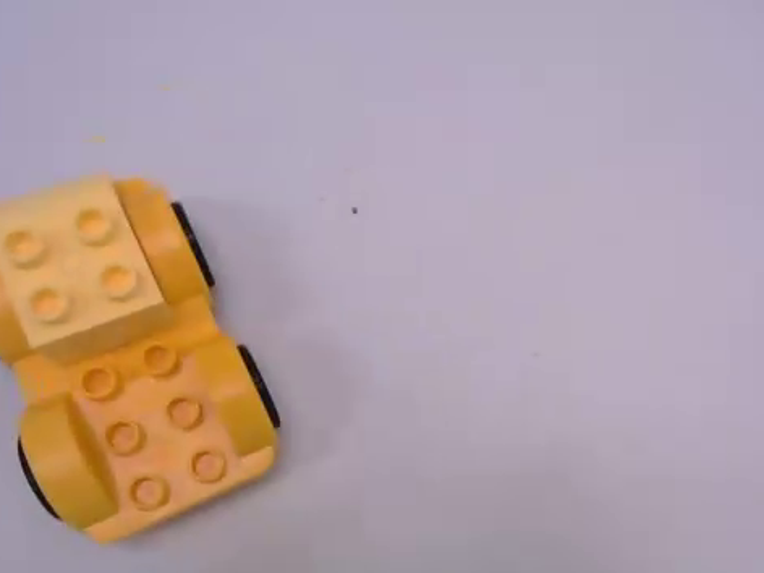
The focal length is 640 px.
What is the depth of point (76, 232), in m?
0.155
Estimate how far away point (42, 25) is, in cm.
20.8
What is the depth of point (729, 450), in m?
0.235
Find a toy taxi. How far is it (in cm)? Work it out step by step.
Position in the image: (112, 352)
Endpoints: (36, 193), (184, 512)
Apparent size = √((184 − 36)² + (512 − 193)²) = 352 px
Real size ≈ 8.9 cm
Depth = focal length × real size / apparent size = 640 × 8.9 / 352 = 16.2 cm
